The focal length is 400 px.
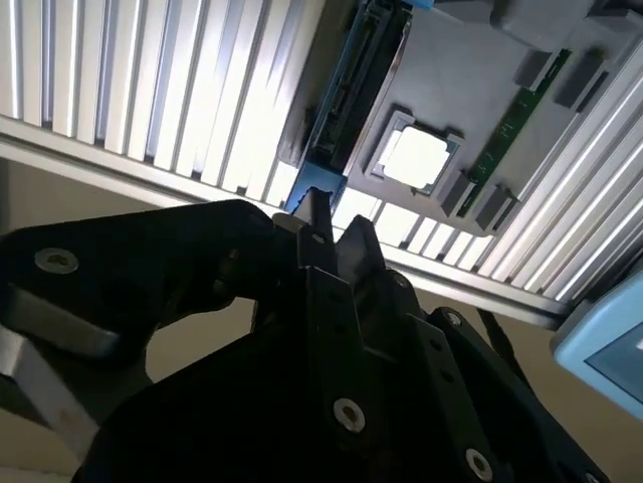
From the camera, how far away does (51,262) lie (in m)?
0.07

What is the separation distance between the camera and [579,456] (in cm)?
8.2

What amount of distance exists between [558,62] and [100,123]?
13.73 inches

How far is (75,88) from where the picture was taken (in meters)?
0.31

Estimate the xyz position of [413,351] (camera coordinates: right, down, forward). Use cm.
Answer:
(2.1, 2.5, 9.0)

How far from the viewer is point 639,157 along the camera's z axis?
32.6 cm

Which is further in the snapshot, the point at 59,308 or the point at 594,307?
the point at 594,307

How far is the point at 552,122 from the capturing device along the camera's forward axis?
0.996 ft

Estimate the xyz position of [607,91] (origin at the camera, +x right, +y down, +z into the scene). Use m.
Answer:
(0.219, -0.113, 0.299)

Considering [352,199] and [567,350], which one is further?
[567,350]

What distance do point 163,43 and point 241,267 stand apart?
256 mm

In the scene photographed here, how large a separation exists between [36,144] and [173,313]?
33.2 centimetres

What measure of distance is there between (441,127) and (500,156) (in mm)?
50

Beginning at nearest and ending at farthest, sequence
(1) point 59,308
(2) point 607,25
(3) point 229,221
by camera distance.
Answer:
(1) point 59,308 < (3) point 229,221 < (2) point 607,25

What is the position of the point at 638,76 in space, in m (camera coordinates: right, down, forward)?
(0.237, -0.121, 0.293)

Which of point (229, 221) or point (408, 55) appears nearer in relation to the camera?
point (229, 221)

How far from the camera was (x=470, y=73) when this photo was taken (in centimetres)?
28.8

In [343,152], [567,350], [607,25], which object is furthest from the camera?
[567,350]

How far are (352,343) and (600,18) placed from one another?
0.30m

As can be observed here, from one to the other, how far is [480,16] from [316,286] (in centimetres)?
26.3

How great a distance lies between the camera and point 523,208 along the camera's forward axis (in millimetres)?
355

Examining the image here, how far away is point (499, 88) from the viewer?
0.29 meters

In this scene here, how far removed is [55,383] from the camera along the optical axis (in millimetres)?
63
